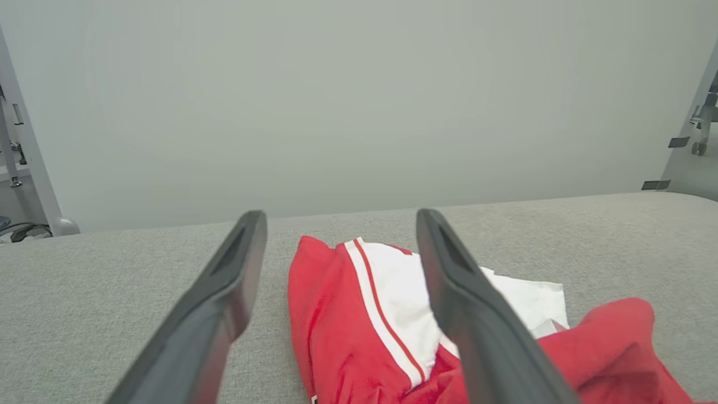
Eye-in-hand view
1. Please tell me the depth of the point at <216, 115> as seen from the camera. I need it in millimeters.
617 millimeters.
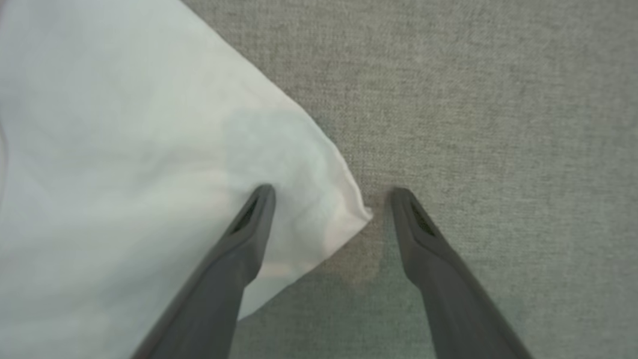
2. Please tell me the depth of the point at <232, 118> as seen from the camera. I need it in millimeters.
91 millimeters.
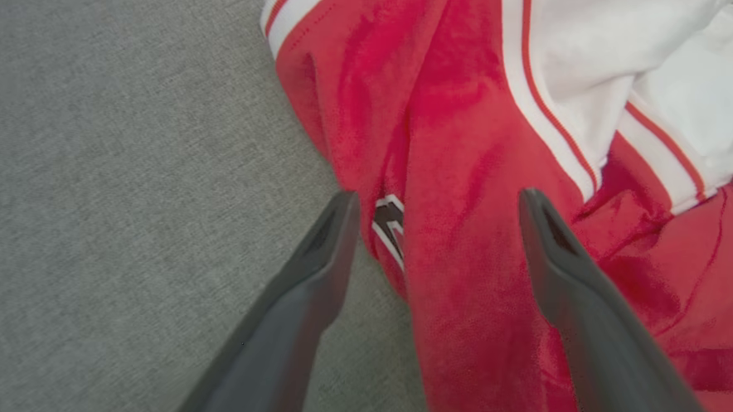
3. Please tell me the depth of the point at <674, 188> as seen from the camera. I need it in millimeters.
137 millimeters.
